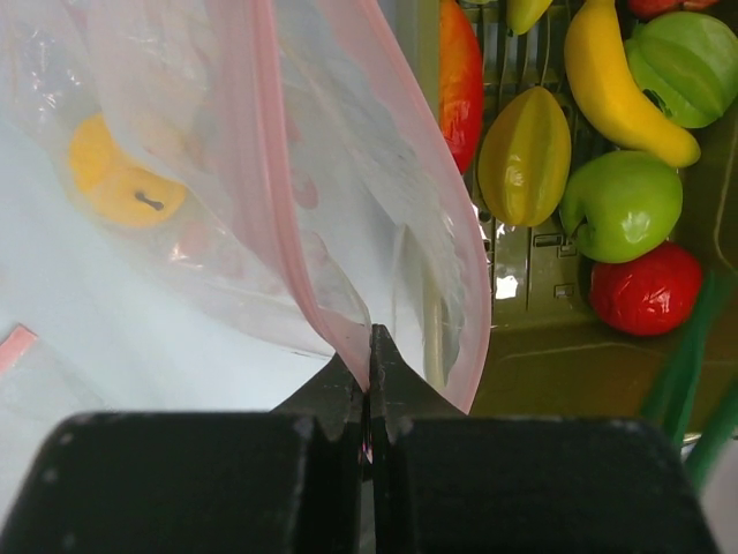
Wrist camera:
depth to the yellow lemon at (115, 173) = 32.8 cm
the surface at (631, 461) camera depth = 3.6 cm
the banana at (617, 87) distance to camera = 30.3 cm
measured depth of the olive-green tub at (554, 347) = 36.9 cm
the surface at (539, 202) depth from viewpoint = 32.1 cm
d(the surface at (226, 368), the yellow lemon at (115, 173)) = 17.1 cm
